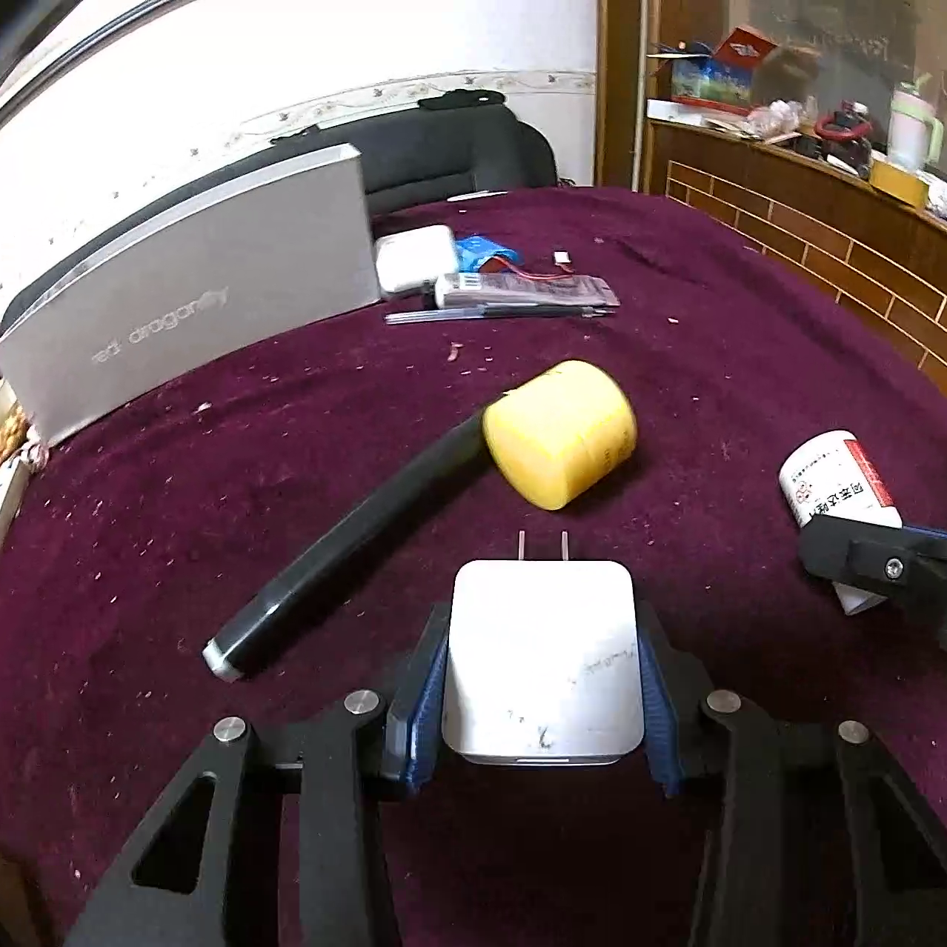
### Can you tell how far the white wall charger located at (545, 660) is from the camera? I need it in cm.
Roughly 9.7 cm

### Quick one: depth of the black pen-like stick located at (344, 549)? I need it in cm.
Roughly 13.0 cm

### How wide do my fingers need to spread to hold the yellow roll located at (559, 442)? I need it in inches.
Roughly 1.9 in

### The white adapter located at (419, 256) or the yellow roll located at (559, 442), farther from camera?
The white adapter

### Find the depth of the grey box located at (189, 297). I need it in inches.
Roughly 7.2 in

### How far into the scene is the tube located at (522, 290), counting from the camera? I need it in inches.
Roughly 9.2 in

